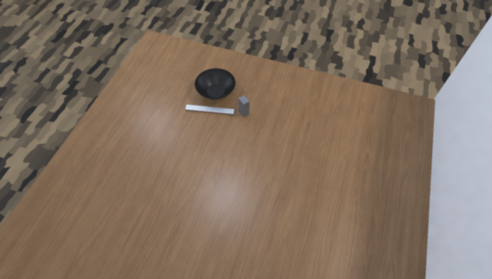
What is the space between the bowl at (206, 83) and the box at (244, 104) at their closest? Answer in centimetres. 5.1
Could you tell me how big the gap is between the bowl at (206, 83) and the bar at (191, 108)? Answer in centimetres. 2.5
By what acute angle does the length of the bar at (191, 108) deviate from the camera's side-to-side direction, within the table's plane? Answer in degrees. 7
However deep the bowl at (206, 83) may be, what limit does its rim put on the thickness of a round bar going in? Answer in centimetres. 13.6
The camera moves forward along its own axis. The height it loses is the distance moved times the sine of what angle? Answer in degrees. 56
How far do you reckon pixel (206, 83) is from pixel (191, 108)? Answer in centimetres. 12.2
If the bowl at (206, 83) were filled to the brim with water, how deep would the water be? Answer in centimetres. 3.9
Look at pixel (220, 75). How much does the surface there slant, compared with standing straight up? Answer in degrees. 43
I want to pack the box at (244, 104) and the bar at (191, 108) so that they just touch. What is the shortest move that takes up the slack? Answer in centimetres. 1.5
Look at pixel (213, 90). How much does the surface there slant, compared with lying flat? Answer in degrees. 0
